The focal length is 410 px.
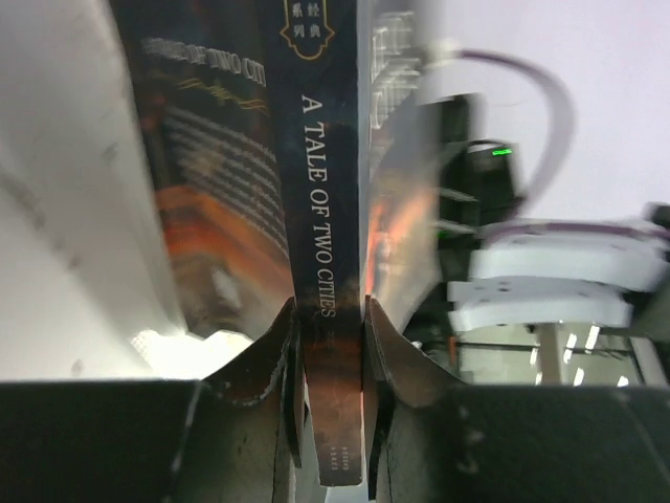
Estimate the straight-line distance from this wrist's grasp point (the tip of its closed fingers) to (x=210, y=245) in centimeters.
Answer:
7.4

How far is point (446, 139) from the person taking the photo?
0.964 feet

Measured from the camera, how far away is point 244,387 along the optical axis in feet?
0.235

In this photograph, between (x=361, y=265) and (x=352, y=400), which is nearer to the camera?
(x=361, y=265)

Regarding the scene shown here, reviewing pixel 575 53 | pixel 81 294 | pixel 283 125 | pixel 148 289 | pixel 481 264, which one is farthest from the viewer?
pixel 575 53

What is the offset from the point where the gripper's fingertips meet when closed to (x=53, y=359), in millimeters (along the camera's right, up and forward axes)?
(-122, -28, 25)

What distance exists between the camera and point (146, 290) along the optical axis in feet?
0.745

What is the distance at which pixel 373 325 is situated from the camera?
0.359 feet

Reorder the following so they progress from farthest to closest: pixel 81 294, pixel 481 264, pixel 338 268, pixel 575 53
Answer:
pixel 575 53 → pixel 481 264 → pixel 81 294 → pixel 338 268

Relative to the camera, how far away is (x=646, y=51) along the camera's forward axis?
22.52 inches

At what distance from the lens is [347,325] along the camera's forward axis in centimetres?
11.3

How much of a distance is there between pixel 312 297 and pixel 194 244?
0.352 feet

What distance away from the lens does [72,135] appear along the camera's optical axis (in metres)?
0.185

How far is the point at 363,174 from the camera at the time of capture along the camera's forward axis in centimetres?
9.0

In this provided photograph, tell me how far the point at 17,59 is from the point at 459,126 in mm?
255

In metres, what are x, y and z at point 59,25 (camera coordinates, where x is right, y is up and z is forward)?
(-0.125, 0.101, 0.180)

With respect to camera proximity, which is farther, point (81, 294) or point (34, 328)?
point (81, 294)

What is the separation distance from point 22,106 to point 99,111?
38mm

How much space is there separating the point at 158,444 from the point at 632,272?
487 millimetres

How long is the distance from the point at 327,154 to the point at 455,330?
1.585 ft

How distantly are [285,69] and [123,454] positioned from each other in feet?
0.210

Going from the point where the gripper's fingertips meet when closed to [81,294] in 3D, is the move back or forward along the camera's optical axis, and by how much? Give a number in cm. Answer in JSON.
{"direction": "forward", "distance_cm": 3.9}

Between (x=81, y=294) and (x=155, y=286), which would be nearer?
(x=81, y=294)

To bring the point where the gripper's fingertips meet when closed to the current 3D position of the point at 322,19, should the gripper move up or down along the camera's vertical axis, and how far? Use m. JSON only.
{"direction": "up", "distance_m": 0.058}

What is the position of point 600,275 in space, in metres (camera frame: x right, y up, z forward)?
(0.272, -0.023, 0.426)

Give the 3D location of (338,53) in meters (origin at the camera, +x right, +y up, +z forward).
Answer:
(0.000, 0.035, 0.072)

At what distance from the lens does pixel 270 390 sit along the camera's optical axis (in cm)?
6.8
